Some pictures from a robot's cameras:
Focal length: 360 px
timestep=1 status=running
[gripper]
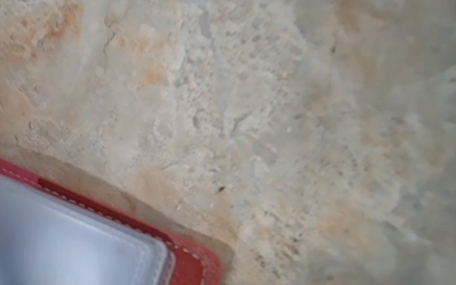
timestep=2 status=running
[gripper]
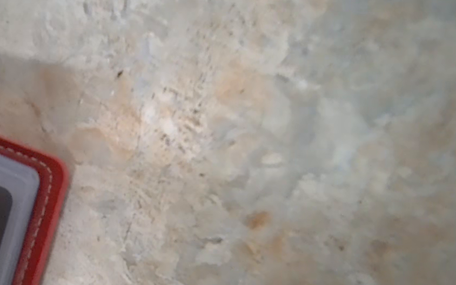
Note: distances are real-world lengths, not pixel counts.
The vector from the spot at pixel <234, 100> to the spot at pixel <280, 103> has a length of 0.4 inches.
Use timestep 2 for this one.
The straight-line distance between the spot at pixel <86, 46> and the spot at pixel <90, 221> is 1.7 inches.
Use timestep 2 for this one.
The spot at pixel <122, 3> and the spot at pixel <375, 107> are 2.5 inches apart.
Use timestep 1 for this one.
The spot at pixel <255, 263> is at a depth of 3.9 inches.
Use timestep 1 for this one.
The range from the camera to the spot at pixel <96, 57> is 4.3 inches.
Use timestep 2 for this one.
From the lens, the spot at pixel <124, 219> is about 3.6 inches away.
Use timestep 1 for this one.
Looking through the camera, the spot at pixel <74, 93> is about 4.2 inches away.
